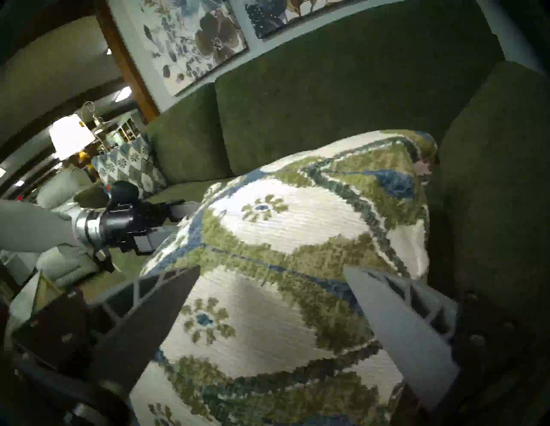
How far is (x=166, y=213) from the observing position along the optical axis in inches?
15.01

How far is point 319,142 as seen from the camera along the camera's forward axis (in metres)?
0.644

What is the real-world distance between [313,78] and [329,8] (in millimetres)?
476

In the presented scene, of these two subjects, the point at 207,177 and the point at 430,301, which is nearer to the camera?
the point at 430,301

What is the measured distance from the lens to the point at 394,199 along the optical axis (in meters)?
0.145

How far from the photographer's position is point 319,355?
0.115 meters

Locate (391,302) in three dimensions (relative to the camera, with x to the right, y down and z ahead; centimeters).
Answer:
(4.5, 3.4, 7.3)

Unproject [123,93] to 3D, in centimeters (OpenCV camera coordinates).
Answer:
(-363.7, -289.7, 447.8)

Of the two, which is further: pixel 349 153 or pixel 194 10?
pixel 194 10

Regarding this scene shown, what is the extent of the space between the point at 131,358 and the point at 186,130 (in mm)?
1128

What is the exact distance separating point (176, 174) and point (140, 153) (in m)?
0.256

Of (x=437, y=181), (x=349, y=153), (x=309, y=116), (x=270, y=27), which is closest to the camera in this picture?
(x=349, y=153)

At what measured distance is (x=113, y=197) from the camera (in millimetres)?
312

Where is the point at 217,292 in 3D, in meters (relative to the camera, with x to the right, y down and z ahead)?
(-0.037, 0.055, 0.138)

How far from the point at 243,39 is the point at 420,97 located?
3.140 ft

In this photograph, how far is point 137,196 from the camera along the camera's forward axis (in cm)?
32.7

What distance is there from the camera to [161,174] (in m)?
1.280

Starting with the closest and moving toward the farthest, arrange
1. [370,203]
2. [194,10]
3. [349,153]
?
[370,203] < [349,153] < [194,10]

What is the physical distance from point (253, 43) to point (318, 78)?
660mm

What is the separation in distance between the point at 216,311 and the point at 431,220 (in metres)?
0.366

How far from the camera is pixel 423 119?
1.481 ft

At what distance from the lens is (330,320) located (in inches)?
4.60

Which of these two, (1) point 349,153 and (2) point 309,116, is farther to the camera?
(2) point 309,116
